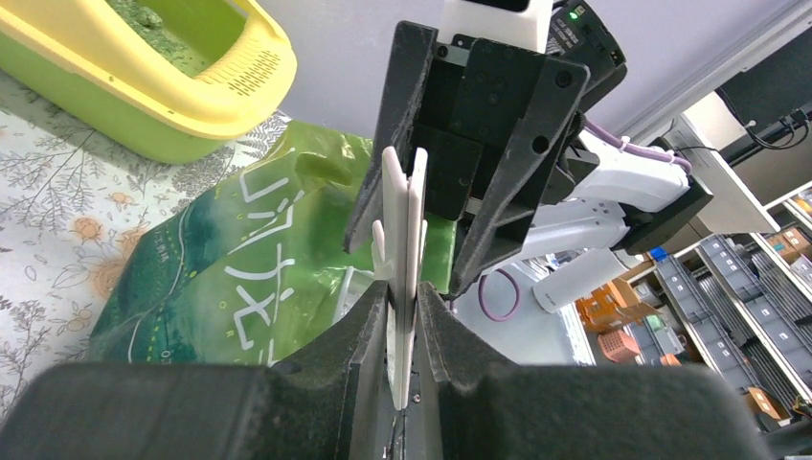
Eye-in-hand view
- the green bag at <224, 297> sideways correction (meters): left 0.09
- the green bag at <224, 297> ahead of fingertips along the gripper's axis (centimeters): 2
